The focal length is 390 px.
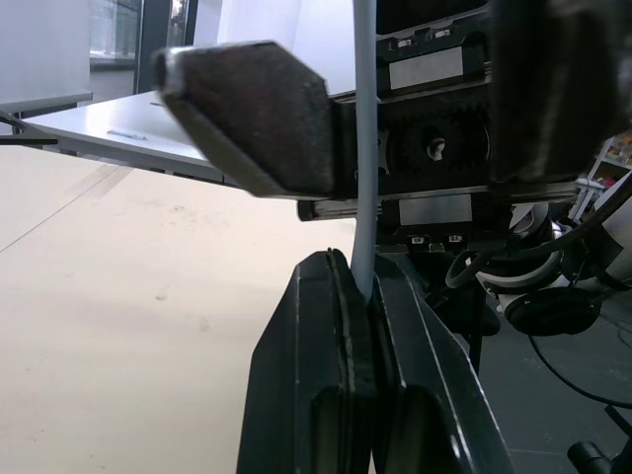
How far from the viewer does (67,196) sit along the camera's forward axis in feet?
1.58

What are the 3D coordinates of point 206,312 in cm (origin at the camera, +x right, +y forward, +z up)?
(-9.3, 33.6, -6.9)

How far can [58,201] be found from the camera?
0.46m

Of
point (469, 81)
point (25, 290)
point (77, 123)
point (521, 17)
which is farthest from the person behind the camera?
point (77, 123)

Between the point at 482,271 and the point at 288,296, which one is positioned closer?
the point at 288,296

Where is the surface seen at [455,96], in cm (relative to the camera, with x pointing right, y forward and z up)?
(3.7, 10.1, 3.6)

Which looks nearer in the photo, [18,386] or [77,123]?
[18,386]

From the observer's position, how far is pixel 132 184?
22.52 inches

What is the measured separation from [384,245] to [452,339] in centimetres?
5.8

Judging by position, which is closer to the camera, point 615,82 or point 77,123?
point 615,82

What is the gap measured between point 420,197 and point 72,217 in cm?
44.3

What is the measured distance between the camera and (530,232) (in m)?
0.27

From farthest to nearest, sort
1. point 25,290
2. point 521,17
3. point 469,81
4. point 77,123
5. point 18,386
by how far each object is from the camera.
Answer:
point 77,123, point 25,290, point 18,386, point 469,81, point 521,17

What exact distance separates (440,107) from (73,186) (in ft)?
1.77

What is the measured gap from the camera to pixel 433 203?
0.373 ft

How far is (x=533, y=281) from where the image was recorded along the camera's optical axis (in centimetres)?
28.8

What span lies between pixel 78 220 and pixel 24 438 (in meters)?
0.28

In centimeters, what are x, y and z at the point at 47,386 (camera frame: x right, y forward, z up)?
(-16.2, 23.2, -9.3)

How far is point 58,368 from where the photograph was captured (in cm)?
24.6

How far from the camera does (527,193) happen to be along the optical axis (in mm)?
101

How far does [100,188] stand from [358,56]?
55.5 cm

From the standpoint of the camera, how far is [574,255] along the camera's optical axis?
273 mm
